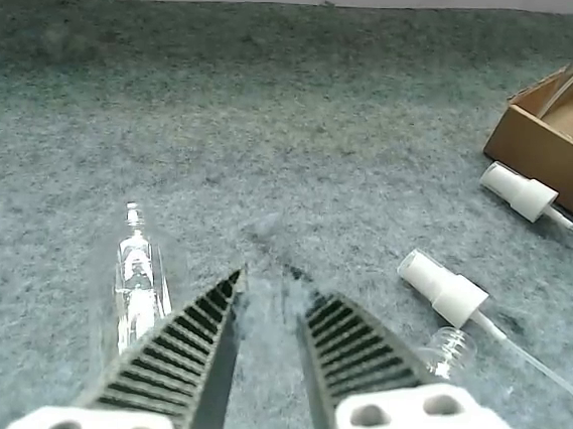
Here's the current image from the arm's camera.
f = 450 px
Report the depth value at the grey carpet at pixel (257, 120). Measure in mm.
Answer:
316 mm.
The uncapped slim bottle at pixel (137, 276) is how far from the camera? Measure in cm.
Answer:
22.1 cm.
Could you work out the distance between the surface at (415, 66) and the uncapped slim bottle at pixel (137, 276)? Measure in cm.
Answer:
30.0 cm.
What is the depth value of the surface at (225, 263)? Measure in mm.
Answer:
234 mm.
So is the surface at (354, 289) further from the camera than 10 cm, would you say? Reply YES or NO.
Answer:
YES.
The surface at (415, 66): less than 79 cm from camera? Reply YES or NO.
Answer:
YES.
